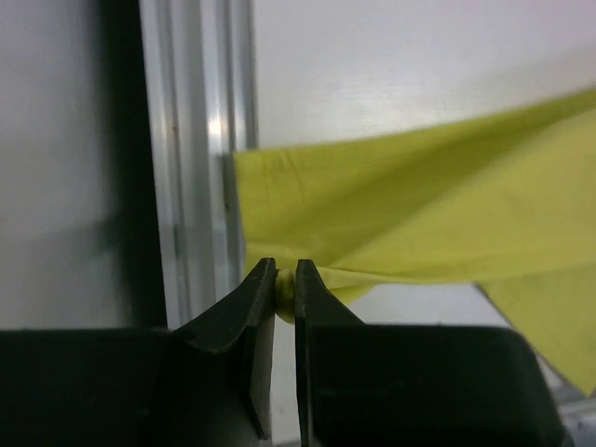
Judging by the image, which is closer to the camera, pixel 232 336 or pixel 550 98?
pixel 232 336

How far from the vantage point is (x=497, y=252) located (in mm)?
280

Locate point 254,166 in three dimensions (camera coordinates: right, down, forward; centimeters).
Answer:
(-2.9, -4.0, 23.3)

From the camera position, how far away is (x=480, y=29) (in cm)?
25.1

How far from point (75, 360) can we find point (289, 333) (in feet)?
0.80

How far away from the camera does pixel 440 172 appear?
25.9 cm

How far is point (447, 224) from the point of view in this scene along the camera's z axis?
0.857 feet

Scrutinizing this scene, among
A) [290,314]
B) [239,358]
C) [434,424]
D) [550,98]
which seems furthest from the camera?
[550,98]

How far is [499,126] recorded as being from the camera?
265 millimetres

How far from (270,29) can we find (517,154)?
196mm

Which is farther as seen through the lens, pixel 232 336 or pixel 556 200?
pixel 556 200

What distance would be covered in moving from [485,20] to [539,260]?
18.8 centimetres

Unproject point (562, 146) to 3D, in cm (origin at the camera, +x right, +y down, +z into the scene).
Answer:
(20.0, -6.2, 27.4)

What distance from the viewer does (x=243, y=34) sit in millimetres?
223

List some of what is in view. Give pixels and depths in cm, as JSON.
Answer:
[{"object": "trousers", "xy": [419, 214], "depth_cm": 25.3}]

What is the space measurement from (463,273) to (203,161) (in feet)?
0.68

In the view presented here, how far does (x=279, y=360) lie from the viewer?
0.27 m

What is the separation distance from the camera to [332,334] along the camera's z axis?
0.03m
